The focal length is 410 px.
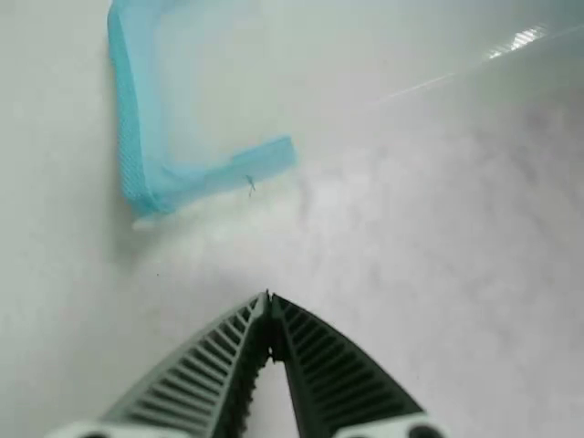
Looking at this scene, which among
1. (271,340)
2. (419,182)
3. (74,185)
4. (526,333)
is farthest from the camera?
(74,185)

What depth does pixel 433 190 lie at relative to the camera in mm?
176

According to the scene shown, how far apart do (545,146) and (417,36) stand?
0.079 metres

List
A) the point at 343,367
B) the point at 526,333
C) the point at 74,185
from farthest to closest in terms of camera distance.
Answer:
the point at 74,185, the point at 526,333, the point at 343,367

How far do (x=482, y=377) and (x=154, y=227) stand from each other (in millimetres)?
150

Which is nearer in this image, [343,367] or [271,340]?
[343,367]

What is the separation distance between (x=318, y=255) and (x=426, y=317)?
49 millimetres

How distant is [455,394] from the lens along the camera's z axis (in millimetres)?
150

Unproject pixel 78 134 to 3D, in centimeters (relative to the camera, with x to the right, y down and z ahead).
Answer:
(-11.4, -4.5, 22.0)

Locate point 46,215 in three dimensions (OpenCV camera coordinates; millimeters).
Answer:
(-123, -2, 207)

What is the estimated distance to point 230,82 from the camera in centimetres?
21.4

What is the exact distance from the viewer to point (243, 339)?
0.108 meters

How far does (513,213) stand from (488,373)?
0.208ft

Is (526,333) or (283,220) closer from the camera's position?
(526,333)

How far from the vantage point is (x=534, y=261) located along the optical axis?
159 millimetres

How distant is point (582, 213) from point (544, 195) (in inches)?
0.58

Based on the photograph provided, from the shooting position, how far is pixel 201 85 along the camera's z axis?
0.216 m

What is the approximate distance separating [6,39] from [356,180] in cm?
23.3

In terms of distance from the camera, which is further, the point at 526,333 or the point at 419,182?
the point at 419,182

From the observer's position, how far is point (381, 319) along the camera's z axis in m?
0.162

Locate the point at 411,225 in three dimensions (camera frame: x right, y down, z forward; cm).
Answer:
(5.0, 0.3, 17.2)

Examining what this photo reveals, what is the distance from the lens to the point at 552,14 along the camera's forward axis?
192mm

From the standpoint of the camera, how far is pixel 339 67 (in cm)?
20.5
